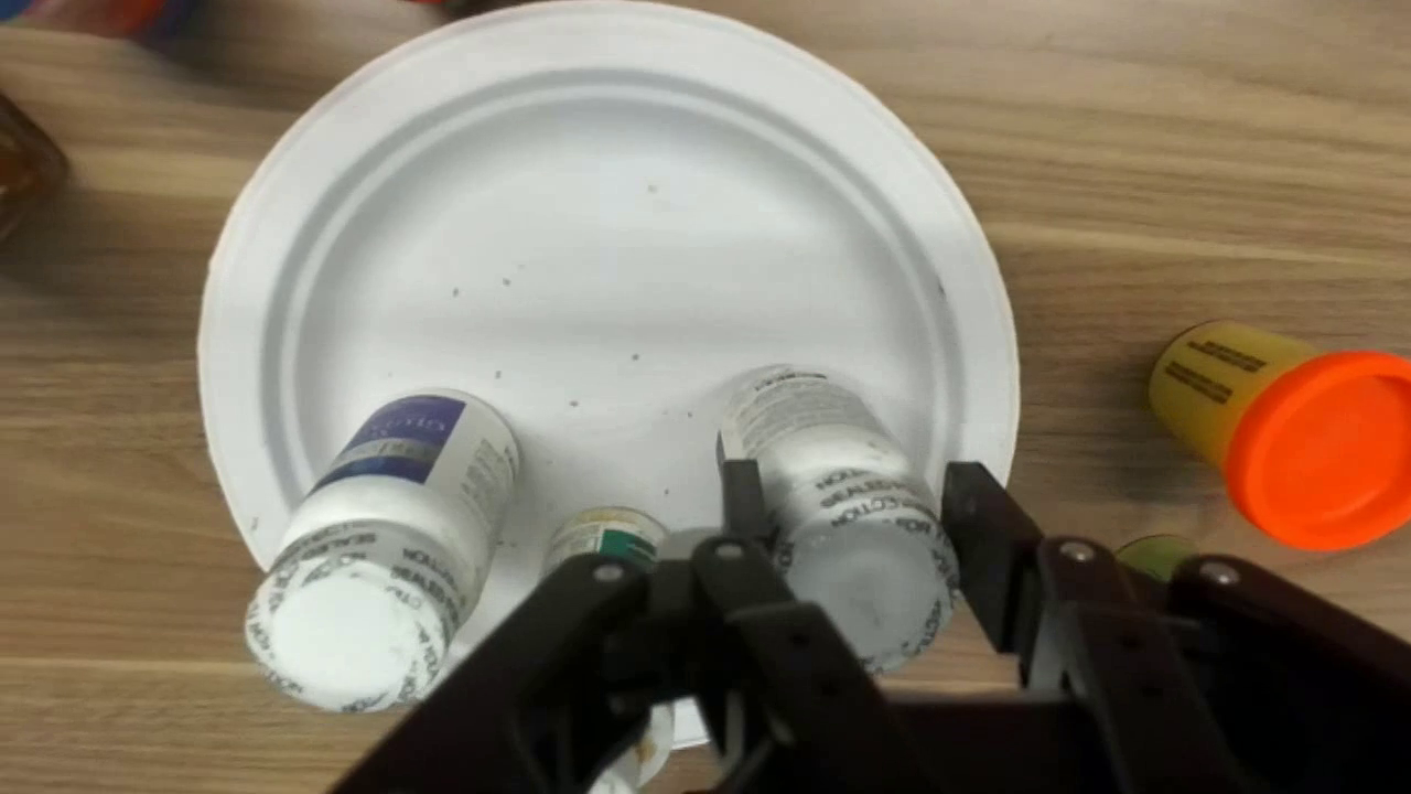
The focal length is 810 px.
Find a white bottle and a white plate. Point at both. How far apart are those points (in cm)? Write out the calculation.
White bottle: at (375, 582), depth ≈ 16.1 cm
White plate: at (595, 211), depth ≈ 21.7 cm
Difference in the image plane ≈ 9.5 cm
Depth difference = 21.7 - 16.1 = 5.6 cm
Straight-line distance = √(difference in the image plane² + depth difference²) = √(9.5² + 5.6²) = 11.0 cm
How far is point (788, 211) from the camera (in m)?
0.217
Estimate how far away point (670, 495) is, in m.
0.250
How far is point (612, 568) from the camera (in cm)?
11.8
